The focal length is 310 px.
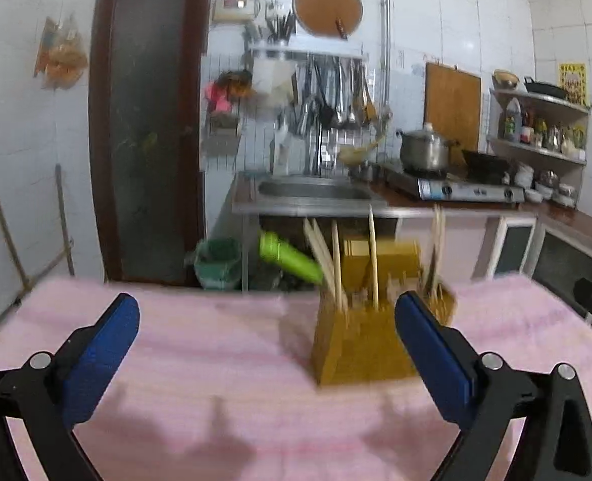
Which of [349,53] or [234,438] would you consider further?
[349,53]

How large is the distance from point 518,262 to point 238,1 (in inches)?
77.03

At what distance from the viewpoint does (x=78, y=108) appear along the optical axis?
1255 mm

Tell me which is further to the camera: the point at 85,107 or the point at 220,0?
the point at 85,107

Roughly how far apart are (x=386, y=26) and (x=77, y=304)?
5.796 ft

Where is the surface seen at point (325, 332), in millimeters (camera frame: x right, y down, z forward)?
(35, 107, 353)

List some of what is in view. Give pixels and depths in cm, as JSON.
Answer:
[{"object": "pink-striped tablecloth", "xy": [215, 392], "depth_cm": 32.9}, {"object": "sink counter", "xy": [316, 203], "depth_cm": 110.1}, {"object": "yellow utensil holder", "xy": [359, 342], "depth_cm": 32.5}, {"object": "bright green handle", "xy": [288, 256], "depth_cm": 33.1}]

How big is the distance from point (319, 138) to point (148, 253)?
1.145m

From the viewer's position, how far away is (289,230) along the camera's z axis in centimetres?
117.8

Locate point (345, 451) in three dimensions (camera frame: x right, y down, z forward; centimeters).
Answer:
(5.7, 22.1, 26.9)

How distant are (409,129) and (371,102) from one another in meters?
0.296

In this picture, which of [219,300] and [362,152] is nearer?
[219,300]

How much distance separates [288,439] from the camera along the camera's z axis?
0.282 metres

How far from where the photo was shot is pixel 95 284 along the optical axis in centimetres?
47.7

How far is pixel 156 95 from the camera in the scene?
52.38 inches

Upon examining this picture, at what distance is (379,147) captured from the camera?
1.573 metres

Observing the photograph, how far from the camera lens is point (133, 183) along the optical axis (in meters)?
1.492

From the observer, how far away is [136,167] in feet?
4.793
